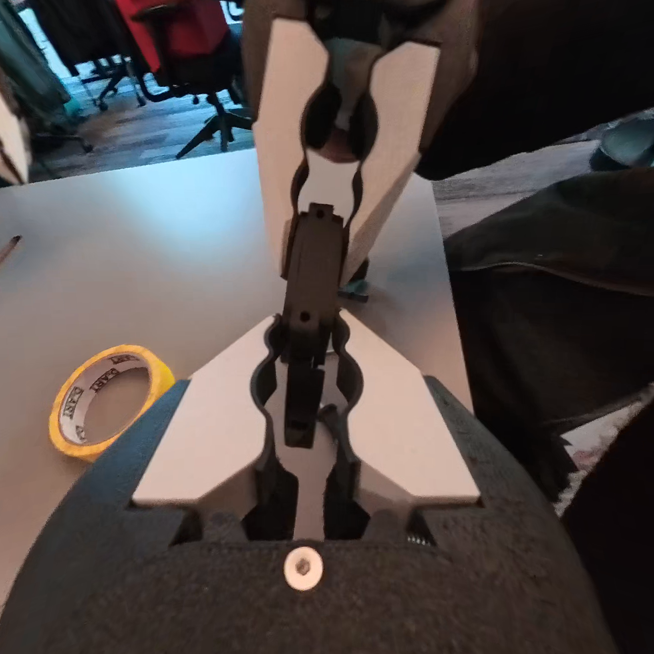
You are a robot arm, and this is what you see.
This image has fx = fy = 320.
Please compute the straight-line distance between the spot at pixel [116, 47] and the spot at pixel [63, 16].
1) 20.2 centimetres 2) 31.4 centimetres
2
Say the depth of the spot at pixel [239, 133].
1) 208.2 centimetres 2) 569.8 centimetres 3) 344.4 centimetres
1
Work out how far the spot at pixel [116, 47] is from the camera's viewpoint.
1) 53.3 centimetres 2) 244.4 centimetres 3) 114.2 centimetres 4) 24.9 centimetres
2
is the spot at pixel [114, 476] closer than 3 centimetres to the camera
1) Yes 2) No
2
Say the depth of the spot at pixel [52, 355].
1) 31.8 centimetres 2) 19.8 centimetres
1
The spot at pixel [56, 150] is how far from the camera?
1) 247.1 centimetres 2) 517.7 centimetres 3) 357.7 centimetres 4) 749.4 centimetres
1
